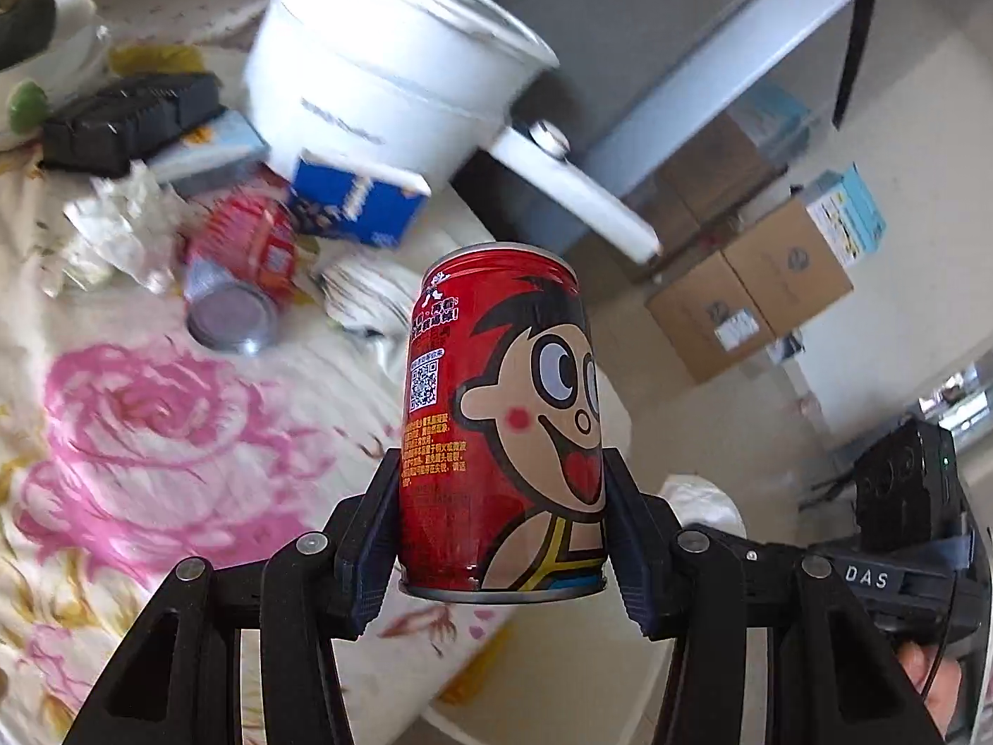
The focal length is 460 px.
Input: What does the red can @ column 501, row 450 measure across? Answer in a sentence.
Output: I'd say 4.1 centimetres.
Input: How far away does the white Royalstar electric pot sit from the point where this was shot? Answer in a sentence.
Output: Its depth is about 22.9 centimetres.
